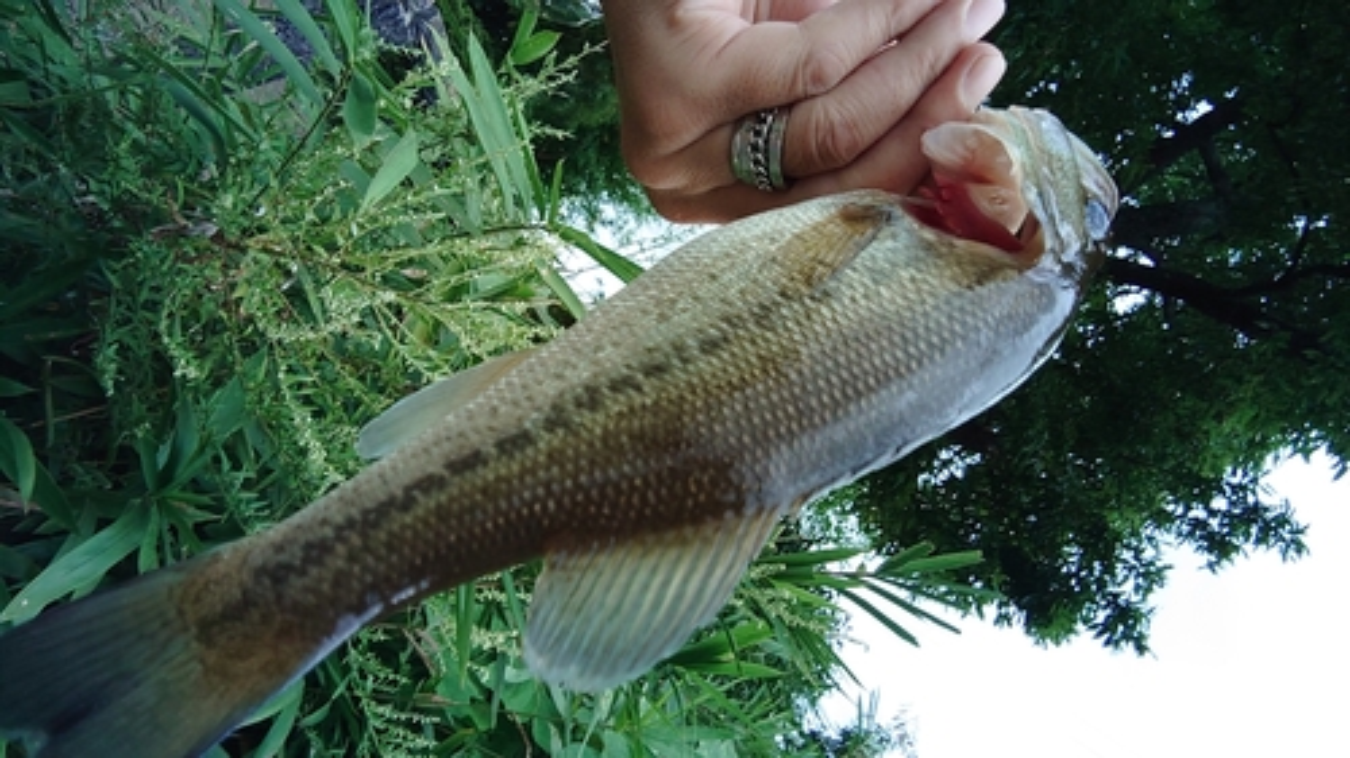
The longest visible dimension of the silver ring at (760, 149) is 2.0 cm.
